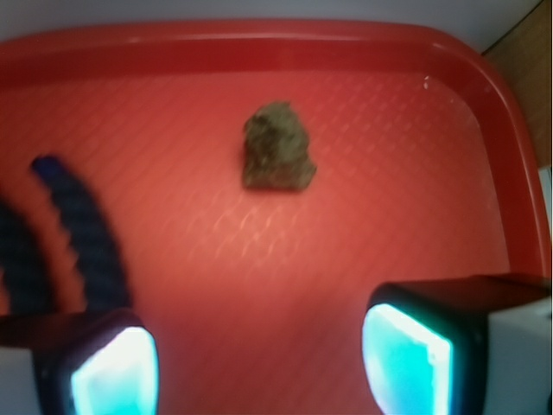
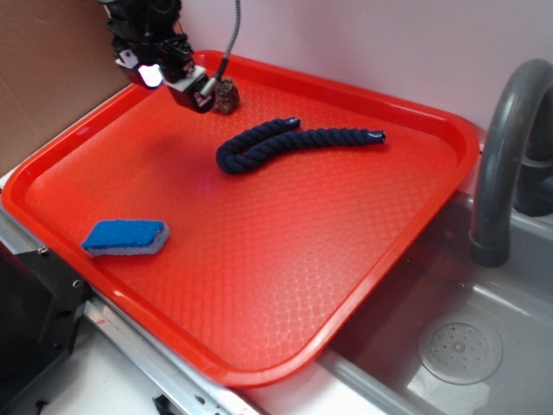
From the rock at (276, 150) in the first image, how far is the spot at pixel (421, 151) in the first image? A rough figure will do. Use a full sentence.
Measured in 3D, the distance from the rock at (276, 150) in the first image to the spot at pixel (421, 151) in the first image is 9 centimeters.
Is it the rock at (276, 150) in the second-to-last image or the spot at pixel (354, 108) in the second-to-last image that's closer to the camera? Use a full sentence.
Comparing how far the rock at (276, 150) in the second-to-last image and the spot at pixel (354, 108) in the second-to-last image are from the camera, the nearer is the rock at (276, 150) in the second-to-last image.
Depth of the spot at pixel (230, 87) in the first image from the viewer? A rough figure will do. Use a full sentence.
The z-distance from the camera to the spot at pixel (230, 87) in the first image is 14 centimeters.
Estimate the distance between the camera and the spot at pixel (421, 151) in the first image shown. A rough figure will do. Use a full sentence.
The distance between the camera and the spot at pixel (421, 151) in the first image shown comes out to 15 centimeters.
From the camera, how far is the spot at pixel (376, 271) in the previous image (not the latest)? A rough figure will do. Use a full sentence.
The estimated depth of the spot at pixel (376, 271) in the previous image (not the latest) from the camera is 13 centimeters.
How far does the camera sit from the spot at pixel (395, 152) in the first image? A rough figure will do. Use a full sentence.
The distance between the camera and the spot at pixel (395, 152) in the first image comes out to 14 centimeters.
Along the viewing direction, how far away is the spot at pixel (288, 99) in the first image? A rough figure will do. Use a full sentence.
The estimated depth of the spot at pixel (288, 99) in the first image from the camera is 14 centimeters.
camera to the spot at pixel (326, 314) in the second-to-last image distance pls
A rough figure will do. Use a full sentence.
Along the camera's viewing axis, the spot at pixel (326, 314) in the second-to-last image is 13 centimeters out.
